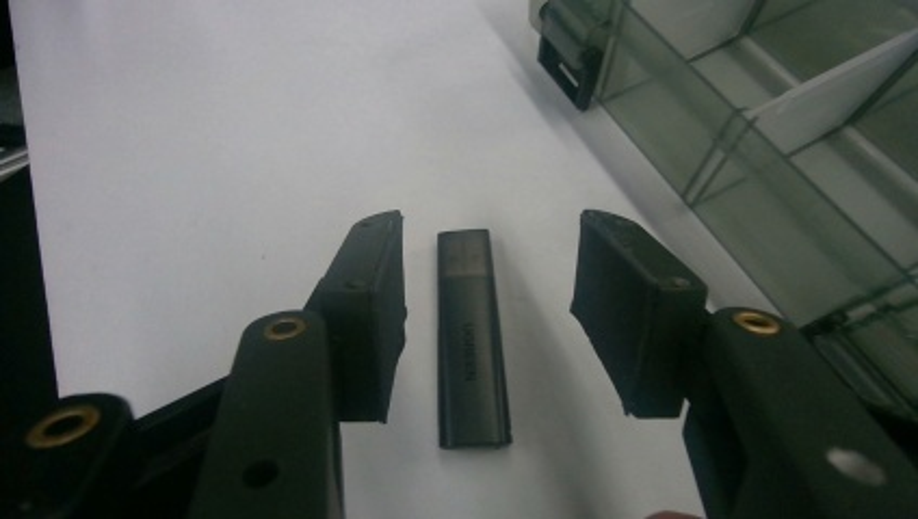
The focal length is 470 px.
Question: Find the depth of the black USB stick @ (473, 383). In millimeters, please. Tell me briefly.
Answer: The black USB stick @ (473, 383) lies at roughly 121 millimeters from the camera.

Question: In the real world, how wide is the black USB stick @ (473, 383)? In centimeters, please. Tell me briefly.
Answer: Edge to edge, the black USB stick @ (473, 383) spans 1.6 centimeters.

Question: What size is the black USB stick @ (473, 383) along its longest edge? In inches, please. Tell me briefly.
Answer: The actual length of the black USB stick @ (473, 383) is close to 2.4 inches.

